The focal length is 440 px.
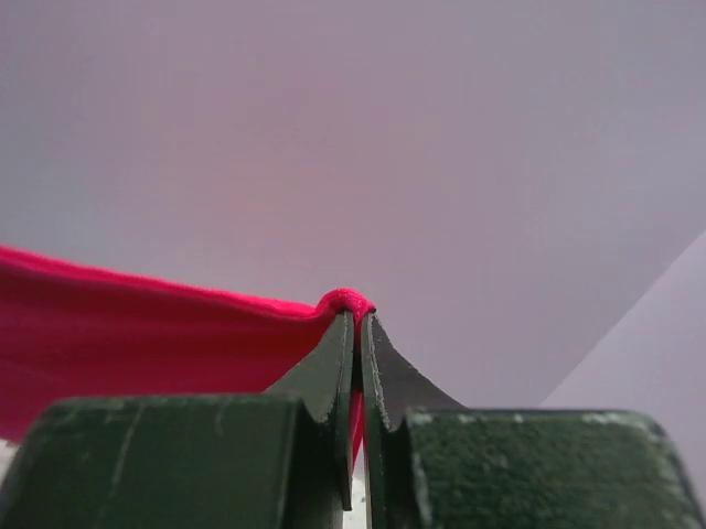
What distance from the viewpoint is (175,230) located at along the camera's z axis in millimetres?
760

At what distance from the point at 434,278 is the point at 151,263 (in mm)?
519

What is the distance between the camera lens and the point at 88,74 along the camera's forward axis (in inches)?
26.98

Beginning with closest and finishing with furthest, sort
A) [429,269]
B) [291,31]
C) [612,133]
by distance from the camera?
[612,133] < [291,31] < [429,269]

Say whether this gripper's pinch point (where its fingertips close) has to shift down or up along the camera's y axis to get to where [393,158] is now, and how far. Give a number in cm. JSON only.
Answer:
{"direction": "up", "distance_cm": 18.0}

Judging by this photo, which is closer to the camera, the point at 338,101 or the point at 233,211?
the point at 338,101

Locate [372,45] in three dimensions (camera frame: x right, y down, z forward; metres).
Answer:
(0.014, -0.299, 0.571)

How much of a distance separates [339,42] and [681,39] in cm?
40.7

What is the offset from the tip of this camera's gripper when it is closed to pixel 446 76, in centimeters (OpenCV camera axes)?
(11.2, -27.3, 41.6)

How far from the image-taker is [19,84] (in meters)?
0.724

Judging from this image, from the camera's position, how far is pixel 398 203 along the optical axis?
647mm

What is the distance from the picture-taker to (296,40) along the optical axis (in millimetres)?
591

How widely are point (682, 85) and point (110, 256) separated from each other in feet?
3.053

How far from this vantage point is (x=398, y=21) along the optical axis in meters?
0.553

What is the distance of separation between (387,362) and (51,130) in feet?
2.900

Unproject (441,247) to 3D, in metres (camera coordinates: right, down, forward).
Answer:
(0.121, -0.036, 0.657)

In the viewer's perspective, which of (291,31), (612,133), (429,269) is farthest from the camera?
(429,269)

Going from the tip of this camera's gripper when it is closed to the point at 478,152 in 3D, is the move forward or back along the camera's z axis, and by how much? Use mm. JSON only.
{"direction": "forward", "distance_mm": 442}

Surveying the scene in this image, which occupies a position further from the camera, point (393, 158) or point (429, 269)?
point (429, 269)

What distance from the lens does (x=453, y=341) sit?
2.341 feet

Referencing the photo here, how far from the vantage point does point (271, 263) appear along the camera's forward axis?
73.9 centimetres

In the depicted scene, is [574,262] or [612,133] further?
[574,262]

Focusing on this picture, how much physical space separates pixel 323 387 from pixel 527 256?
0.603 metres

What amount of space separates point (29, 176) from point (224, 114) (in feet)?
1.425

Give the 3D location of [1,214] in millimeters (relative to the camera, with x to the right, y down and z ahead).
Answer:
(-712, -113, 847)

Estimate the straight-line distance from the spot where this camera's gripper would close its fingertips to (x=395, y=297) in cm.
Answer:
56.2

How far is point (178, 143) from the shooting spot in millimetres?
694
